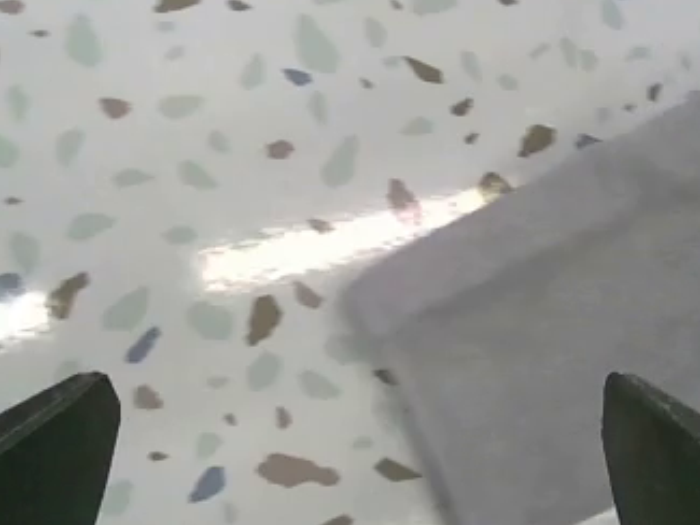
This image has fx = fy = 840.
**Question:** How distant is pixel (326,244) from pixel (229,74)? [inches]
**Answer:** ~3.1 in

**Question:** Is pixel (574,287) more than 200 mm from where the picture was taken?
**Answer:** yes

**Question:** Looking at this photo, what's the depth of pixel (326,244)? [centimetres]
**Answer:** Somewhere near 33.9 cm.

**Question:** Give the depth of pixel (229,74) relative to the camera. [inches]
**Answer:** It's 13.5 in away.

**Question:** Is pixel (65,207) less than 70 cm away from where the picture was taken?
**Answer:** yes

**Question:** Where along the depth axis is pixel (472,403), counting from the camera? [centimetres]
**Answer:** 33.1 cm or so.

